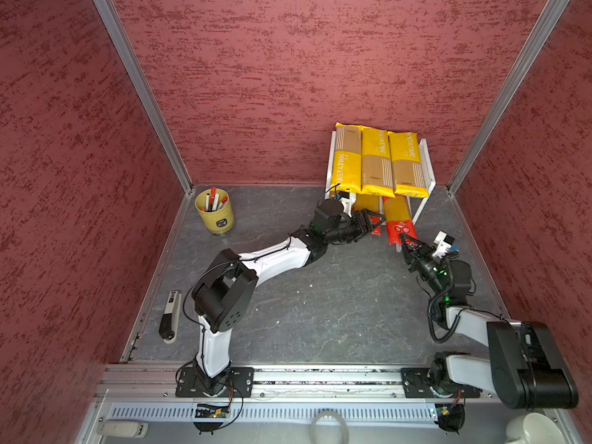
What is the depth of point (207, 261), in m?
0.99
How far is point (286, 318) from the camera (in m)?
0.87
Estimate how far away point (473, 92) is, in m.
0.94
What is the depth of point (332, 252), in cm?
102.6
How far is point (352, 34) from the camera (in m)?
0.79
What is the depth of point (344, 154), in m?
0.82
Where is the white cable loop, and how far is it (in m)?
(338, 416), 0.709 m
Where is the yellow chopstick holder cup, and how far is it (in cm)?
(213, 206), 101.7 cm
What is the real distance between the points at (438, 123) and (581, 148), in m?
0.43
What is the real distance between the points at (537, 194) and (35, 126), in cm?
126.5
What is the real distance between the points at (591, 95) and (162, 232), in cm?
135.4
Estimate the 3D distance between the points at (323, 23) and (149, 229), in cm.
86.8
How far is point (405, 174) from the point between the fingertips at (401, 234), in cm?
18.3
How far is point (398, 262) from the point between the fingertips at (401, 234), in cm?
20.0
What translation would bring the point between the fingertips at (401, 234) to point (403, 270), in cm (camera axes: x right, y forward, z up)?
5.3, 13.8, -13.9
